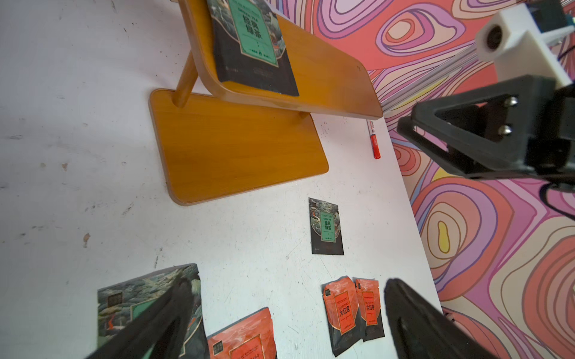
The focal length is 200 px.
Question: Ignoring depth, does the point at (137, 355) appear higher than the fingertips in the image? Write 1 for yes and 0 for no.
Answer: 0

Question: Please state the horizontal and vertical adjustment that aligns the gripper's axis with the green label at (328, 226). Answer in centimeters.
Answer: right: 7.3 / down: 15.4

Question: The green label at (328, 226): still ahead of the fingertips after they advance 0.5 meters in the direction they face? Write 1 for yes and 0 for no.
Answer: 0

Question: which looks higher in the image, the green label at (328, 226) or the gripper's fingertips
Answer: the green label at (328, 226)

